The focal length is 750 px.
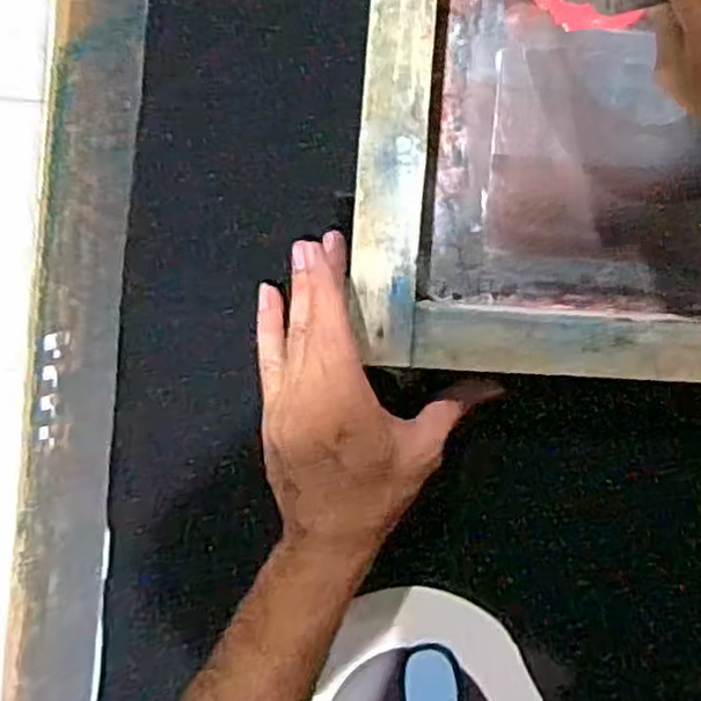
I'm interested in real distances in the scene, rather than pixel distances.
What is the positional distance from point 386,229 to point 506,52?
13.4 centimetres

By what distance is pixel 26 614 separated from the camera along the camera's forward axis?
1.653 ft

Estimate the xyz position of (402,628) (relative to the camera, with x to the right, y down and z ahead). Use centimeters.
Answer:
(4.1, 16.8, 49.6)

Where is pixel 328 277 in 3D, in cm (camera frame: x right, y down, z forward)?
(-0.6, -4.2, 40.9)

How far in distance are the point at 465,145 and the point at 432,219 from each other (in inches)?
1.92

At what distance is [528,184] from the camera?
0.44m

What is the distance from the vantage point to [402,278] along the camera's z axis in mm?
419

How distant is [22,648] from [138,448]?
0.13 m

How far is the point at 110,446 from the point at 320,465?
0.14m

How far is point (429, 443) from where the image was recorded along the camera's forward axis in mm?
433

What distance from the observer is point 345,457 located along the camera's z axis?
417 mm

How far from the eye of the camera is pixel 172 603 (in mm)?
496

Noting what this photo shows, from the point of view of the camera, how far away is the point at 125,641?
0.51 meters

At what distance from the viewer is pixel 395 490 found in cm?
42.4

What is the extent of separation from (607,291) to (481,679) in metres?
0.26

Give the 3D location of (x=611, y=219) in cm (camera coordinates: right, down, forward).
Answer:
(16.7, -8.4, 44.4)

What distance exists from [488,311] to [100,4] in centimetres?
27.5

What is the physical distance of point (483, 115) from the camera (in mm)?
432
